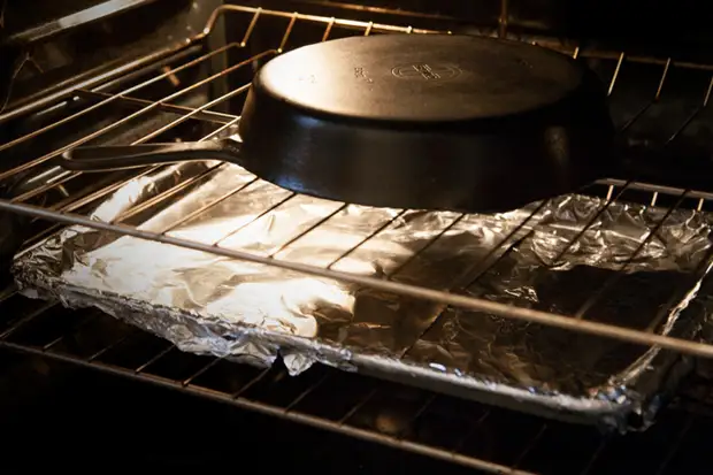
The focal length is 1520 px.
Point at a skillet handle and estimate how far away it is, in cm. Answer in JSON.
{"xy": [148, 155], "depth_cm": 108.0}
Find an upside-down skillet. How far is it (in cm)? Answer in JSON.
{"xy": [408, 127], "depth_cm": 102.9}
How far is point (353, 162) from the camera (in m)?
1.047
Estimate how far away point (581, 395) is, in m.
1.055
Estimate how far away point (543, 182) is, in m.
1.054
